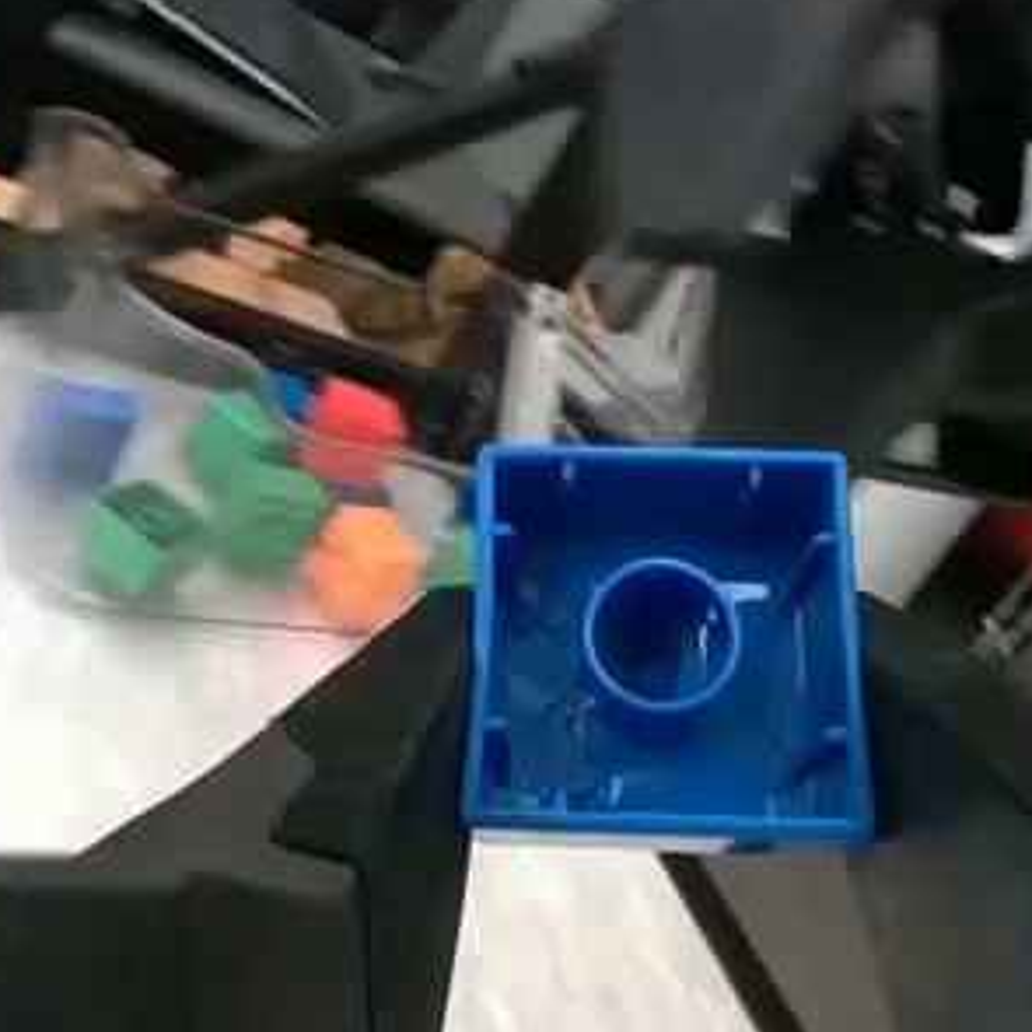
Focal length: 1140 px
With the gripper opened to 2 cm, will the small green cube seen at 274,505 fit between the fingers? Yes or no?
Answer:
No
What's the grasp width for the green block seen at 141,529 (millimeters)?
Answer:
About 36 mm across.
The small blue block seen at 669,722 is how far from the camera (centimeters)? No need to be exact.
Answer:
About 10 cm from the camera.
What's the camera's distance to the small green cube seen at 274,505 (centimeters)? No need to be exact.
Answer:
Looks like 37 cm.
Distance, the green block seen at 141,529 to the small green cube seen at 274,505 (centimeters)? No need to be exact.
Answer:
Looks like 4 cm.
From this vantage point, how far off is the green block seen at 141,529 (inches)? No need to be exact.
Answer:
It's 14 in away.
